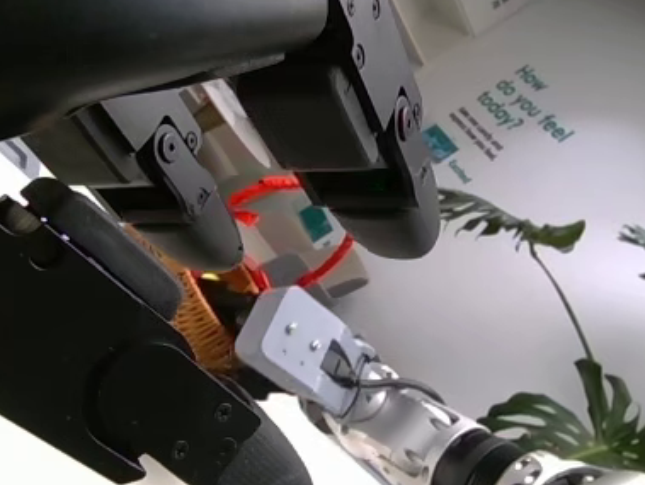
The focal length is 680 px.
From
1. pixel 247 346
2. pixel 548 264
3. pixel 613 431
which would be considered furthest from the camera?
pixel 548 264

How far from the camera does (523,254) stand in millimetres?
2997

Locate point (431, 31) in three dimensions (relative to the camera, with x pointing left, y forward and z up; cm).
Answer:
(-67.7, 414.1, 131.4)

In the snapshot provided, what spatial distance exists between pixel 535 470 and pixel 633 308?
2.442 metres

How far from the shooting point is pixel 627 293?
8.688ft

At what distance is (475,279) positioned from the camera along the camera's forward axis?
3056 mm

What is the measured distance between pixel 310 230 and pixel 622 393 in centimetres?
234.9

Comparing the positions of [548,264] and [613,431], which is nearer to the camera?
[613,431]

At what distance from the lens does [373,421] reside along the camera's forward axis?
1.528 ft

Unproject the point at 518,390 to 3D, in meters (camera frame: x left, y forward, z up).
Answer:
(-0.766, 2.660, -0.579)

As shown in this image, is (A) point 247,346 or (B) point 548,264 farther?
(B) point 548,264

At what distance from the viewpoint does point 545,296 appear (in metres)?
2.829

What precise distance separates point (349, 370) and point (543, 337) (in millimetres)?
2443

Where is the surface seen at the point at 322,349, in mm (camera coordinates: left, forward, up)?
(0, 444, -70)

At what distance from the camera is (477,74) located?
3823 millimetres

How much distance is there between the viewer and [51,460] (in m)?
0.394

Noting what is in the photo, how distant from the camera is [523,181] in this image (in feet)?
10.587

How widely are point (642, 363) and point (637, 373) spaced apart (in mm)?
43

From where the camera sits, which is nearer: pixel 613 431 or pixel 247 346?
pixel 247 346

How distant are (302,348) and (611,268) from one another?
2595mm

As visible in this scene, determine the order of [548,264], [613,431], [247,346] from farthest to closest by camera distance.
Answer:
1. [548,264]
2. [613,431]
3. [247,346]

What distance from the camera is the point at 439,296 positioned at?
3.101 meters

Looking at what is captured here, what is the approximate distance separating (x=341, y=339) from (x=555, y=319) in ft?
8.156
